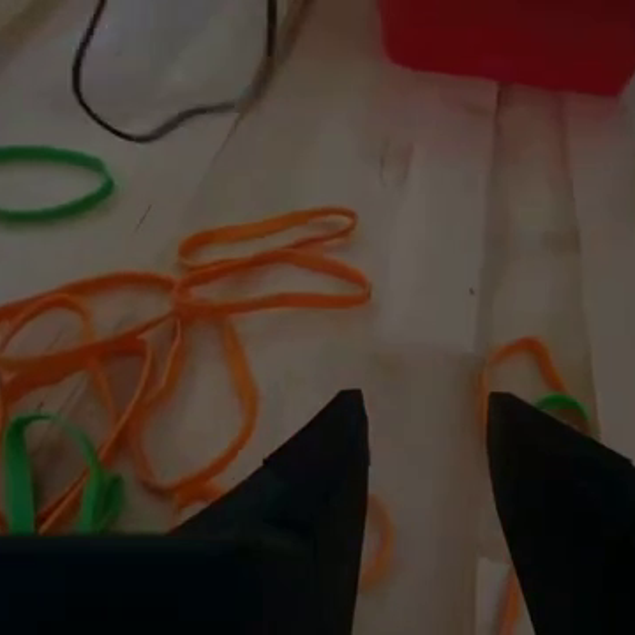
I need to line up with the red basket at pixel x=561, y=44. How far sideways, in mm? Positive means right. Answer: 102
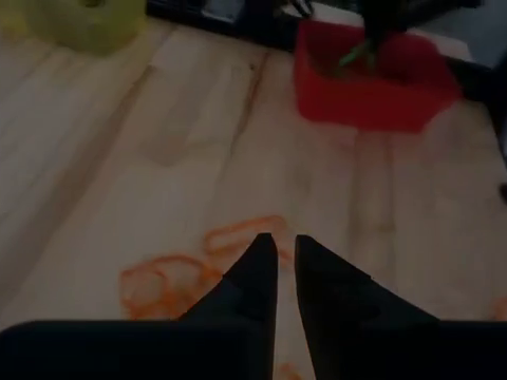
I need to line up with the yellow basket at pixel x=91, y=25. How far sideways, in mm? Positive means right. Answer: -205
